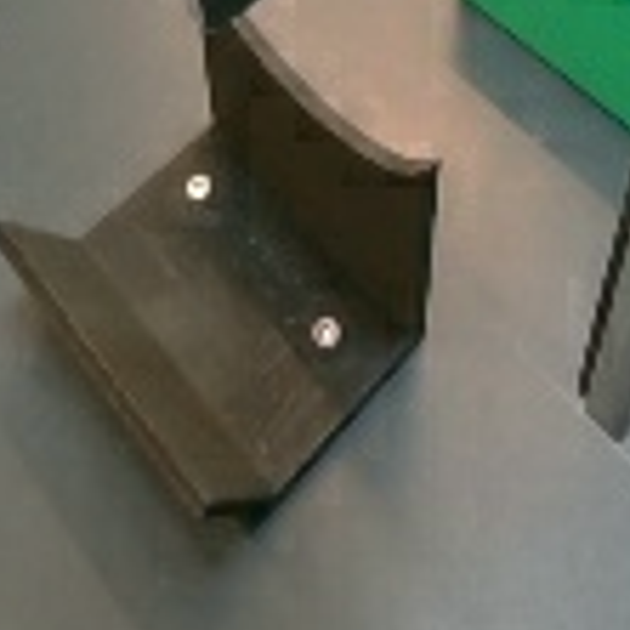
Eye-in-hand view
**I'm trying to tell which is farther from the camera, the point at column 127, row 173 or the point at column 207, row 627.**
point at column 127, row 173

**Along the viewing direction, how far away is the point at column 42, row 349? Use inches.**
13.6

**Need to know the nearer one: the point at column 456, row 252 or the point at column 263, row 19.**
point at column 456, row 252

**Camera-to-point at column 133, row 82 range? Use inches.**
16.1

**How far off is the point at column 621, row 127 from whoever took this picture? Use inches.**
15.3

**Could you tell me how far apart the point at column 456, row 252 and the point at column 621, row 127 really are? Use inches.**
3.7

